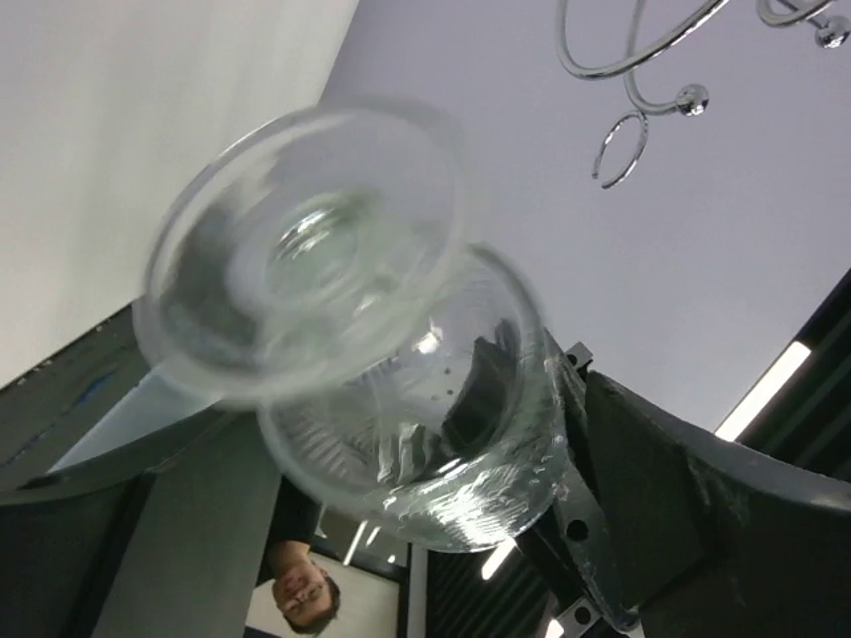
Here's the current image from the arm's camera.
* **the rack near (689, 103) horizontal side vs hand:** Right.
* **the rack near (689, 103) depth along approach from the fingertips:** 5.7 in.
